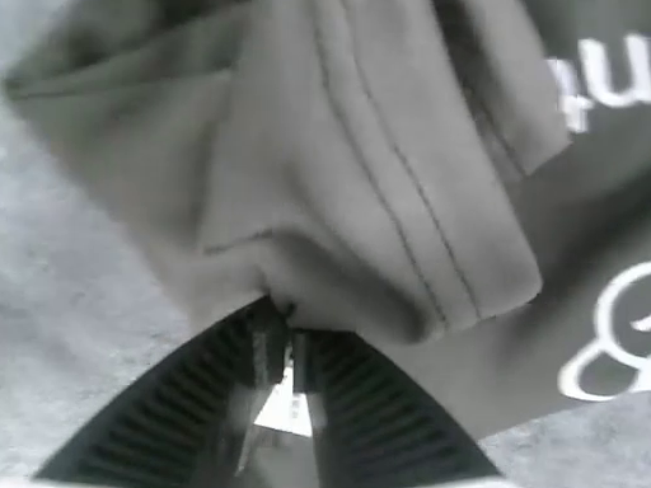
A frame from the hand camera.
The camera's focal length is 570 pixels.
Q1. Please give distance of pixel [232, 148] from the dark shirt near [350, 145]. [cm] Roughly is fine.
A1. 3 cm

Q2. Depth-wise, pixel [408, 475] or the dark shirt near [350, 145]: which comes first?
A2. Pixel [408, 475]

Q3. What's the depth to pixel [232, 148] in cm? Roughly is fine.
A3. 12 cm

